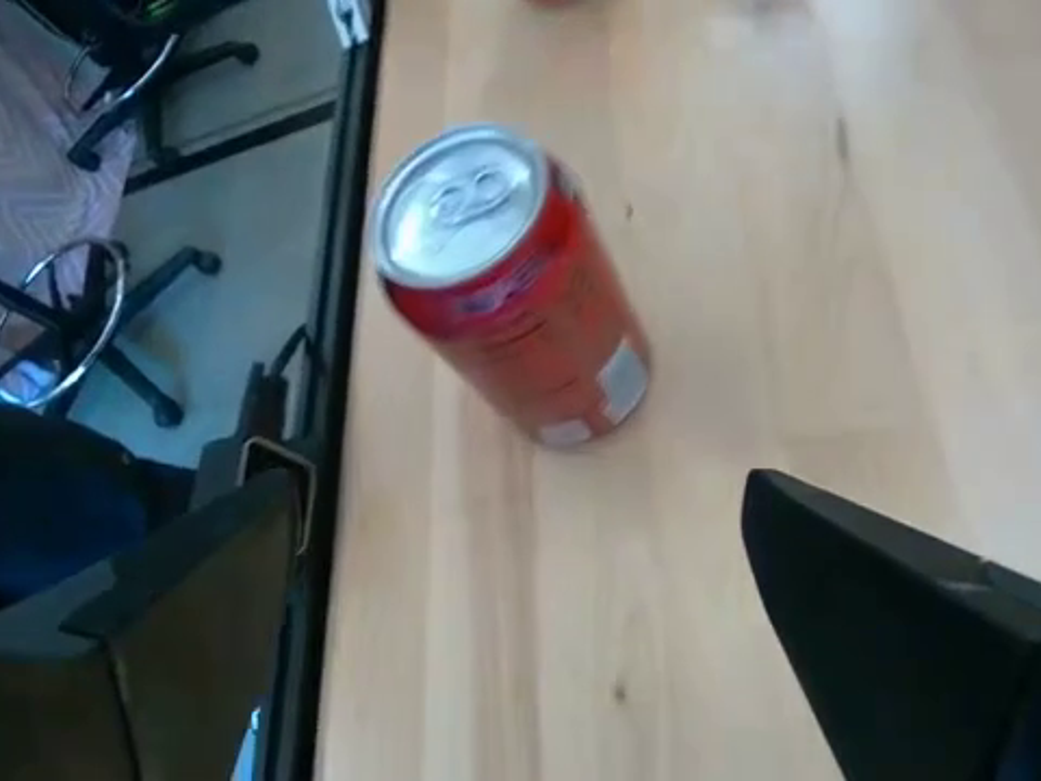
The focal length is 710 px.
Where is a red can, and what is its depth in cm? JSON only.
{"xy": [495, 270], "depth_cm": 18.2}
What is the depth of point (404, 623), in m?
0.28
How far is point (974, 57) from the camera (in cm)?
27.5
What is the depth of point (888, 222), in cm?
26.4
